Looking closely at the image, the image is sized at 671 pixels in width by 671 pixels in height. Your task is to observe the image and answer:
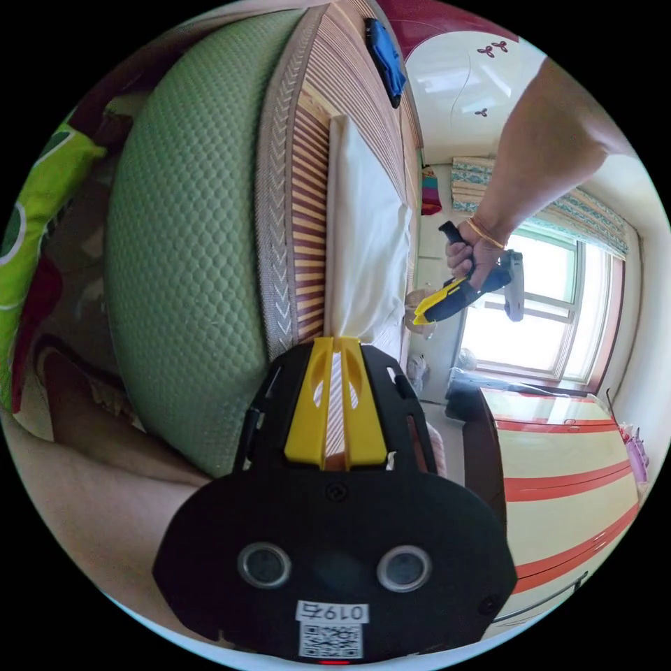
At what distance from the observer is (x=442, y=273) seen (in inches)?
60.30

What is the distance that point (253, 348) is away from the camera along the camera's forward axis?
11.9cm

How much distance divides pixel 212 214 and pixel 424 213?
1.872m

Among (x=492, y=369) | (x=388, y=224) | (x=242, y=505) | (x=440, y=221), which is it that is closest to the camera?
(x=242, y=505)

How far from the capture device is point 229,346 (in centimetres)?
10.8

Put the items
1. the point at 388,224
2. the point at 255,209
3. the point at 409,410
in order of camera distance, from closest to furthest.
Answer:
1. the point at 409,410
2. the point at 255,209
3. the point at 388,224

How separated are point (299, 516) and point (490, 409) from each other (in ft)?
5.136

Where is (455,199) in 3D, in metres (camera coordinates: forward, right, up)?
(1.153, 0.967, 1.140)

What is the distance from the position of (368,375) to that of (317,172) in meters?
0.170

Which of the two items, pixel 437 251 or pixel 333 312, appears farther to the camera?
pixel 437 251

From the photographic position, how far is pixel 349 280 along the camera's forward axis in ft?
0.588

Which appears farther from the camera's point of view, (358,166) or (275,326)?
(358,166)

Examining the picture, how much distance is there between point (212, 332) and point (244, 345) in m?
0.022

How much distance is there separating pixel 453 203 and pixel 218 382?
1.906 m

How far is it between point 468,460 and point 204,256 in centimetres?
185.8

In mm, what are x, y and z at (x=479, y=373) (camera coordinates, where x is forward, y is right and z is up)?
(1736, 1528, -338)

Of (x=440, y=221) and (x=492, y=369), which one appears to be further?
(x=492, y=369)

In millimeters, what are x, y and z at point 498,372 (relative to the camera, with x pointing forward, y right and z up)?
(1715, 1808, -347)

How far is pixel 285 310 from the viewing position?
0.438 feet

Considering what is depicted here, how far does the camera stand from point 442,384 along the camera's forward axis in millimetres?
1881

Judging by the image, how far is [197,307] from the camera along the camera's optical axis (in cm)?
9.1

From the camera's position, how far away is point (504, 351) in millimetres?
1667

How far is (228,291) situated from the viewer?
0.325ft
